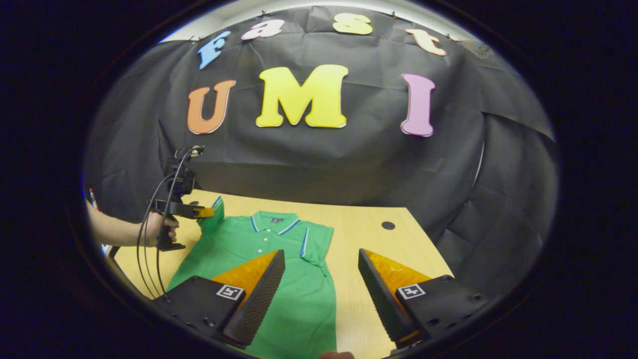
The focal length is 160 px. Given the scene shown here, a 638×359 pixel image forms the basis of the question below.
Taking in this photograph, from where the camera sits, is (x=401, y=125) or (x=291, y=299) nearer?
(x=291, y=299)

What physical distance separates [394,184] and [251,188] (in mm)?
611

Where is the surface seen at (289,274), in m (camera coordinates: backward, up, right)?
(-0.321, -0.247, -0.074)

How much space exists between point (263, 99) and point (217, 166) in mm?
390

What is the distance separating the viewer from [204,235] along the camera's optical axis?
38.5 cm

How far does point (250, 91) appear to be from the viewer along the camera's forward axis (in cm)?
50.2

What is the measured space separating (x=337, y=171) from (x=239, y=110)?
19.67 inches

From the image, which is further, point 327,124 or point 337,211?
point 337,211

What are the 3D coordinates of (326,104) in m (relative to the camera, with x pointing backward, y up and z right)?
(-0.514, 0.327, 0.022)

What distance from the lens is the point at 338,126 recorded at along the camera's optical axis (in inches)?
21.27

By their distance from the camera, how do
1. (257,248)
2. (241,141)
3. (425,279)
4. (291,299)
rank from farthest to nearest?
(241,141) → (257,248) → (291,299) → (425,279)

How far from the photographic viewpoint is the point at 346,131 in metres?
0.54

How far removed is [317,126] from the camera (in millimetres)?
546

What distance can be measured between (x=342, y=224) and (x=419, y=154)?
442 millimetres

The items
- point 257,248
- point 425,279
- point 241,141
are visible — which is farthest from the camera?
point 241,141

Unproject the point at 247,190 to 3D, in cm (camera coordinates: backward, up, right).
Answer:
(-66.4, -3.5, -32.6)

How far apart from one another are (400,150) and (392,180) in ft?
0.47

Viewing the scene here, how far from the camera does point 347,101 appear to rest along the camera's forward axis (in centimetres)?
50.4

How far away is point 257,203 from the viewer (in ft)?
2.10

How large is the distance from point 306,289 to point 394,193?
0.55 m

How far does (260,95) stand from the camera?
50.9cm

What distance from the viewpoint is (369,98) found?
0.49 m
